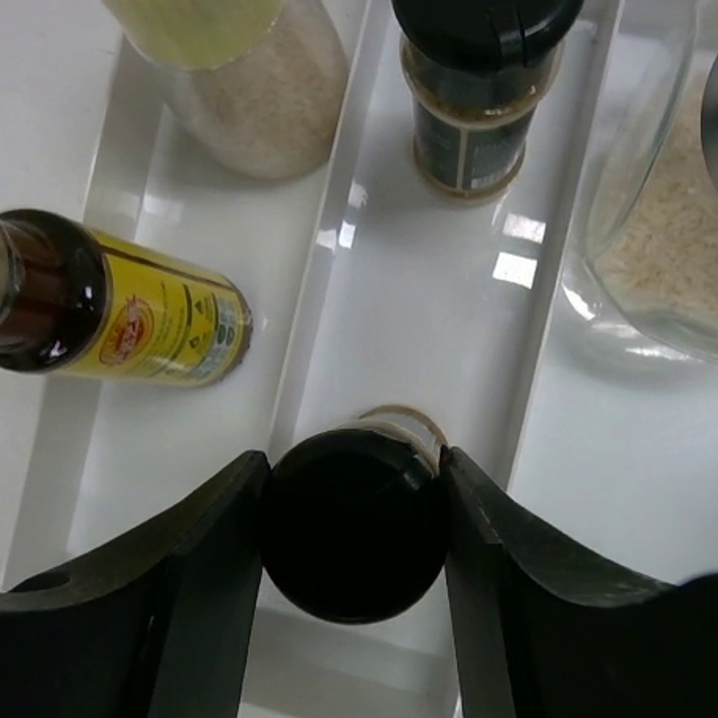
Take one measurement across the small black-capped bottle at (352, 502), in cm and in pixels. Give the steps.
Real span ≈ 4.0 cm
Opposite edges: (352, 429), (352, 624)
Span in pixels = 624 − 429 = 195 px
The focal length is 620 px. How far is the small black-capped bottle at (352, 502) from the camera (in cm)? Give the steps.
Distance = focal length × real span / span in pixels = 620 × 4.0 / 195 = 12.7 cm
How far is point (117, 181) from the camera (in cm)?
22.9
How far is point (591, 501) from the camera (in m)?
0.225
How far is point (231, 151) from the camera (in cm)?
21.5
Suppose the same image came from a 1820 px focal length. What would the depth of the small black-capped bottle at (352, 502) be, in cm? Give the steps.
Distance = focal length × real span / span in pixels = 1820 × 4.0 / 195 = 37.3 cm
